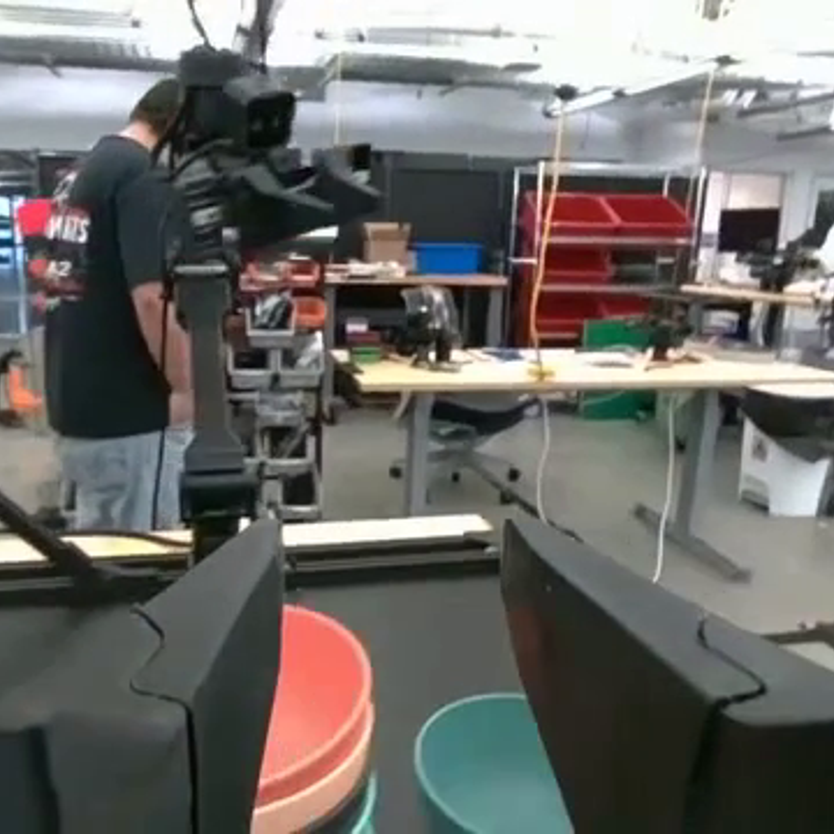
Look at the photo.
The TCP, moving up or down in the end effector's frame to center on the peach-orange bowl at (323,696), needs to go 216 millimeters down.
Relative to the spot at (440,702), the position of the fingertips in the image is higher.
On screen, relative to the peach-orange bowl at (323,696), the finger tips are higher.
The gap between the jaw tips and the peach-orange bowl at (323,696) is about 307 millimeters.
